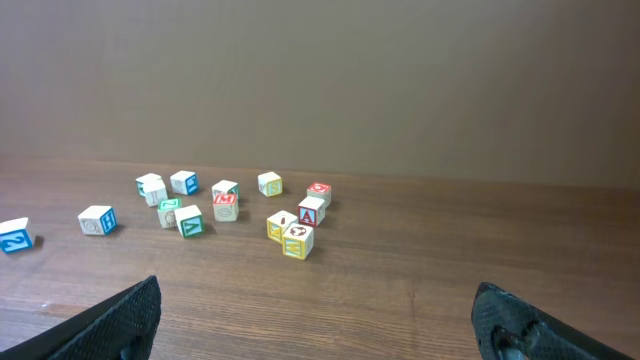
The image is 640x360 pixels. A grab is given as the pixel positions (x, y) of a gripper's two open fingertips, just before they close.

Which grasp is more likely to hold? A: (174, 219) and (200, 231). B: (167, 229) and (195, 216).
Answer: B

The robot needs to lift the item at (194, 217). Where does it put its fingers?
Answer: [[156, 220], [205, 218]]

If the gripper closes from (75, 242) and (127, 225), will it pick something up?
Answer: No

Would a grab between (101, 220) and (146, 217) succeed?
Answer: No

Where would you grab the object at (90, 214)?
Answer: [[73, 233], [124, 218]]

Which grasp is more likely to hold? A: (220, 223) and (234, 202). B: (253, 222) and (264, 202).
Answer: A

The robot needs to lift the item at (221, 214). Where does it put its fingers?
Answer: [[206, 221], [245, 204]]

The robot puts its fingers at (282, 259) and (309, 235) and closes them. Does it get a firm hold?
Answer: Yes

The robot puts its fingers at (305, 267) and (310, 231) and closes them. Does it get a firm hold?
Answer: Yes

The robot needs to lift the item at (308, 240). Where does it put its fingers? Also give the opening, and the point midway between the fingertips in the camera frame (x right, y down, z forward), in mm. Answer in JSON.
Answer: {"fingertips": [[270, 259], [325, 239]], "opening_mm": 78, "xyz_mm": [-22, 87, 407]}

